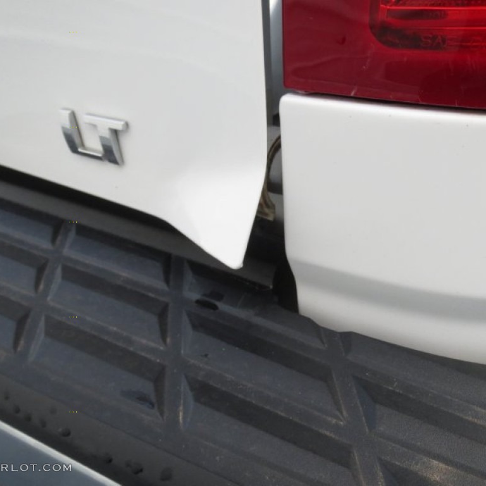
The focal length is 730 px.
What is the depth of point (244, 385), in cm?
80.8
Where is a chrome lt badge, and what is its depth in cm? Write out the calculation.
Position in the image: (104, 136)
Opposite edges: (60, 121), (120, 147)
Apparent span = √((120 - 60)² + (147 - 121)²) = 65 px
True span ≈ 7.0 cm
Depth = focal length · true span / apparent span = 730 · 7.0 / 65 = 78.6 cm
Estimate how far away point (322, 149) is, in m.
0.651
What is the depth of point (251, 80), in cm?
65.5
